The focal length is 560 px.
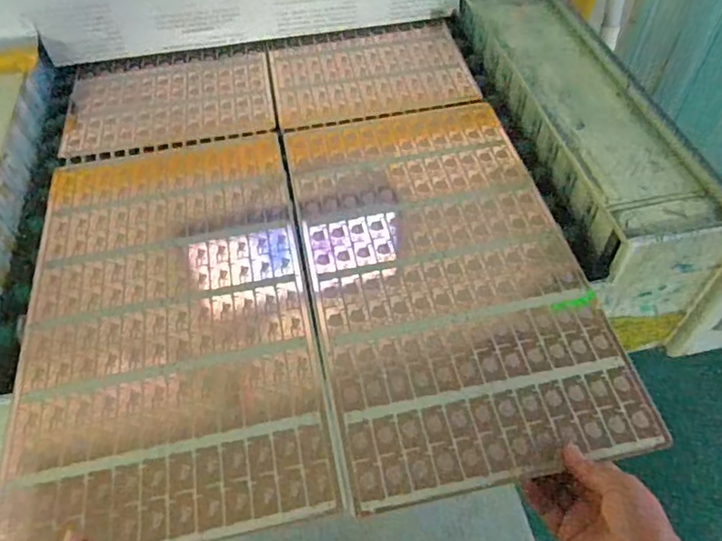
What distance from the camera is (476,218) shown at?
0.698m

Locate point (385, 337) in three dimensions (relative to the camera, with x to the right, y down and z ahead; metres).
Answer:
(0.026, 0.072, 0.599)

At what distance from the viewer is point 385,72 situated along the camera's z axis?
0.895 m

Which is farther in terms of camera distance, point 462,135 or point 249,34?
point 249,34

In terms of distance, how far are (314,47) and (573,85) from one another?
1.429 ft

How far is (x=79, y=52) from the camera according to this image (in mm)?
911

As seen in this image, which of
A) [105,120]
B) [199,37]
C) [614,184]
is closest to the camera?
[614,184]

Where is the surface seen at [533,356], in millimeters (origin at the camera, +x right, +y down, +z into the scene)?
(179, 90, 582)

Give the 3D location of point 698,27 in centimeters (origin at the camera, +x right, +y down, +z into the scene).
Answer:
(70.7, -50.8, 115.3)

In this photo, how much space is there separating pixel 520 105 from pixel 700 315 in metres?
0.381

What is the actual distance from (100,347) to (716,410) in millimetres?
804

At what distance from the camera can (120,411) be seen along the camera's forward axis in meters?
0.557

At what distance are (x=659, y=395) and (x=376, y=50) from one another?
0.724 metres

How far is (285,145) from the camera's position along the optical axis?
0.791 meters

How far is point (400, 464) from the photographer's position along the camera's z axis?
20.37 inches

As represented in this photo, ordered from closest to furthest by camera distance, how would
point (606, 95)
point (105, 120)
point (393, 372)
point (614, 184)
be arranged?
point (393, 372) < point (614, 184) < point (606, 95) < point (105, 120)

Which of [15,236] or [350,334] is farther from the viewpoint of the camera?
[15,236]

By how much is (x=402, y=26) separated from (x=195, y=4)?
13.84 inches

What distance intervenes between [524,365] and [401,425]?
14.4 cm

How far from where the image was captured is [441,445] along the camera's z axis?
527 mm

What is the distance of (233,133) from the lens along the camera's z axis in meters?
0.821

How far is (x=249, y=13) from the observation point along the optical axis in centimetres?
91.4

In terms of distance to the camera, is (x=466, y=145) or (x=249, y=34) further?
(x=249, y=34)
